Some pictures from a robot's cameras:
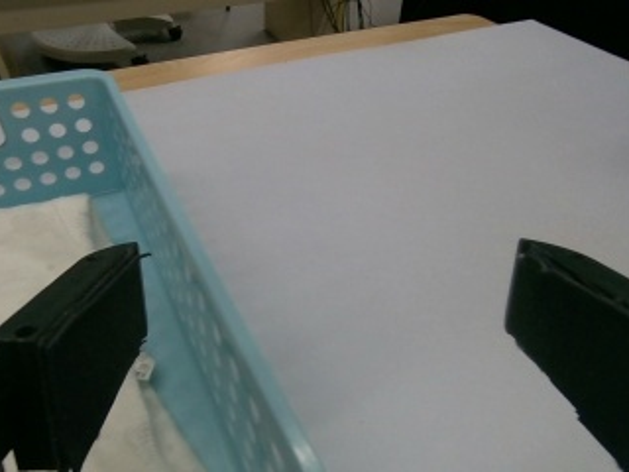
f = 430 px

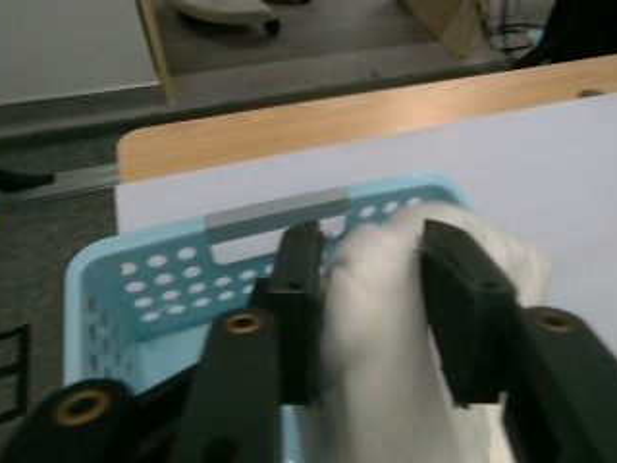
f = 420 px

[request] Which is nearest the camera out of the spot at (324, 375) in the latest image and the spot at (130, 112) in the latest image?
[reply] spot at (324, 375) in the latest image
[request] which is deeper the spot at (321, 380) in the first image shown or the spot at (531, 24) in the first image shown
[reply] spot at (531, 24) in the first image shown
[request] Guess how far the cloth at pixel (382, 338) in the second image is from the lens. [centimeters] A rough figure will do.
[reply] 9
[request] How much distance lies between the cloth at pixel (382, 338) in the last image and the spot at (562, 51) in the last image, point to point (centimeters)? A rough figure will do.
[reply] 163
